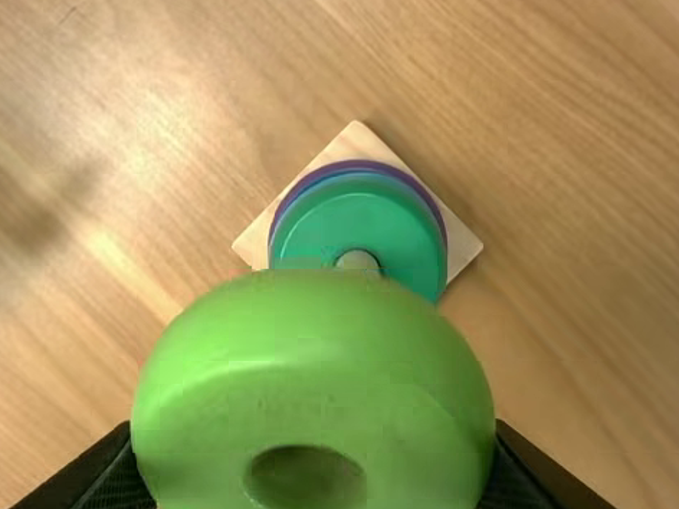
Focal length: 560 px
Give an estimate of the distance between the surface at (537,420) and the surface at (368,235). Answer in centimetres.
I'd say 17.0 centimeters.
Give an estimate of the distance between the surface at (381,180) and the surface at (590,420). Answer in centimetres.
I'd say 18.2 centimeters.
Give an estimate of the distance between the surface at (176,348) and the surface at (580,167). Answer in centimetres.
I'd say 24.4 centimeters.
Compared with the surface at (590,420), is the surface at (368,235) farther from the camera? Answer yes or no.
no
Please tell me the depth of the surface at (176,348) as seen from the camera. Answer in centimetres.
The camera is 7.8 centimeters from the surface at (176,348).
